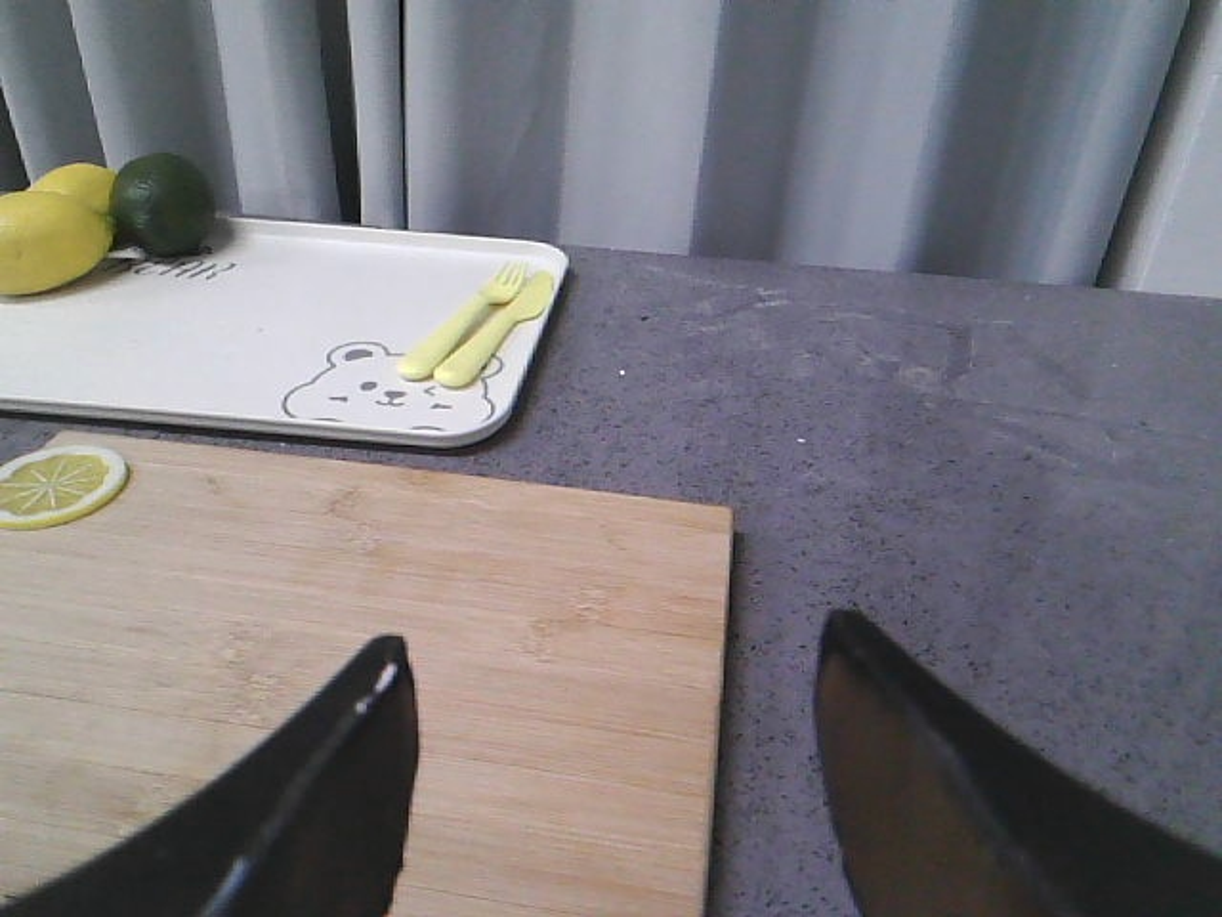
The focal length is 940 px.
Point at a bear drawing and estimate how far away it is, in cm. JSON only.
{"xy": [358, 390], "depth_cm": 52.5}
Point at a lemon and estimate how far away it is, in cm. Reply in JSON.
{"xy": [52, 239], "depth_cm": 58.9}
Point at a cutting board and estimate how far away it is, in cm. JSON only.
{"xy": [172, 621], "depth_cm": 35.5}
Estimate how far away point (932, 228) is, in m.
0.706
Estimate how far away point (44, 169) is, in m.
0.796
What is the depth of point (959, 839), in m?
0.072
